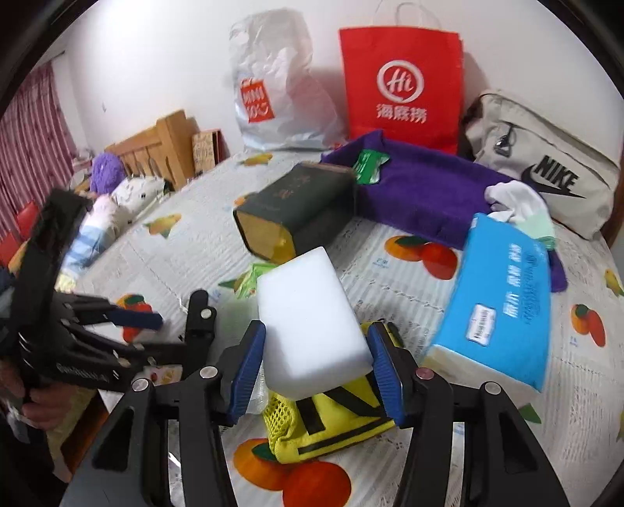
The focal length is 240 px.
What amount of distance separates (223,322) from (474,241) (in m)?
0.230

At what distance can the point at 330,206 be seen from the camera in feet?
0.763

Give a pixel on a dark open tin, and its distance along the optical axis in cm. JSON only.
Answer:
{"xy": [300, 203], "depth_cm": 21.3}

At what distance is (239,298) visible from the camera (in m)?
0.223

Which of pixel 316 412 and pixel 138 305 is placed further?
pixel 138 305

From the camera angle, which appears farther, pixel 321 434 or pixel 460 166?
pixel 460 166

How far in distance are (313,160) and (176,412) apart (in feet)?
1.502

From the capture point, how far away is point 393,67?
0.999 ft

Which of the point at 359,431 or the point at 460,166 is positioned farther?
the point at 460,166

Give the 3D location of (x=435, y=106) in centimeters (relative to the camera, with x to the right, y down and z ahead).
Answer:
(21.0, -28.4, 32.2)

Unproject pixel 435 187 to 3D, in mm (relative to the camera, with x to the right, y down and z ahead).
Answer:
(182, -120, 326)

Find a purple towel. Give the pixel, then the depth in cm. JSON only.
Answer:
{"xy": [421, 195], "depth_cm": 31.1}

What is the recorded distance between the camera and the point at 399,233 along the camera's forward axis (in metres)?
0.266

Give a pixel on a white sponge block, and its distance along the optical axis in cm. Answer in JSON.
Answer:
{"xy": [312, 319], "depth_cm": 11.4}

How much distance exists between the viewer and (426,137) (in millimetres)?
372

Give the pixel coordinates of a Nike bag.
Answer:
[546,171]

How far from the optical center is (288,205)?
0.694ft

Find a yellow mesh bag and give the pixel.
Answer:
(331, 425)

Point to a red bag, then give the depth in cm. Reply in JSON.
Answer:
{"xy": [401, 85], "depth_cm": 32.4}

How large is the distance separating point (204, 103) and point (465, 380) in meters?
1.018

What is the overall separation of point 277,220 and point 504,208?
0.293m

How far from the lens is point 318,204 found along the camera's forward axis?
21.8cm

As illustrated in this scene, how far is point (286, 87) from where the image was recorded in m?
0.350
